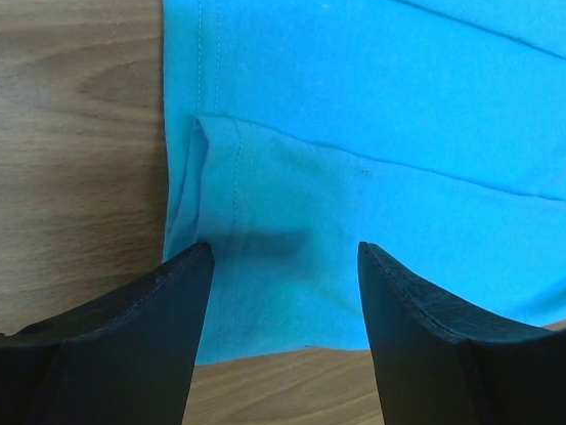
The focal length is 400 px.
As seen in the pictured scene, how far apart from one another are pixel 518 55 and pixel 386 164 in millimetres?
89

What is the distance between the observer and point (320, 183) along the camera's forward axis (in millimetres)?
164

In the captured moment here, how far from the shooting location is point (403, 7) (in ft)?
0.518

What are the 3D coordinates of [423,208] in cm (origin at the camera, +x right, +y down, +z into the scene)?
(6.7, -0.2, 18.8)

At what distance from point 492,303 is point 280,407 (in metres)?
0.133

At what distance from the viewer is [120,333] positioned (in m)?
0.076

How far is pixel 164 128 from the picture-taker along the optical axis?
0.138 metres

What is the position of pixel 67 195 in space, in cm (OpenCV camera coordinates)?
(-7.0, -0.6, 13.3)

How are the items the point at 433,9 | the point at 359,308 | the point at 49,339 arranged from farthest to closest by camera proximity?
the point at 359,308 > the point at 433,9 > the point at 49,339

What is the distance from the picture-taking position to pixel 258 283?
16.7 cm

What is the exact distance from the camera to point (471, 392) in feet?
0.183

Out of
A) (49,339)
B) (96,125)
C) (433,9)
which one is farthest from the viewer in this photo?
(433,9)

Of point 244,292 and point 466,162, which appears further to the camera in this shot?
point 466,162

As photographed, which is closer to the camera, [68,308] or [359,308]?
[68,308]

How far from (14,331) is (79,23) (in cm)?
10.3

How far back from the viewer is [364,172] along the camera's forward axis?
6.71 inches

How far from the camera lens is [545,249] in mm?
232

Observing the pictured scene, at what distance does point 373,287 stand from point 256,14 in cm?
10.0

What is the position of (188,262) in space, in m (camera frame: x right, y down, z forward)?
(-0.028, 0.015, 0.122)

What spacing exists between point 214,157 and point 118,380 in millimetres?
86

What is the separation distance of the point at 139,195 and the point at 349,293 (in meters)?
0.102

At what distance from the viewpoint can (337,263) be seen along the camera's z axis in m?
0.179

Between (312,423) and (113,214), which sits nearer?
(113,214)
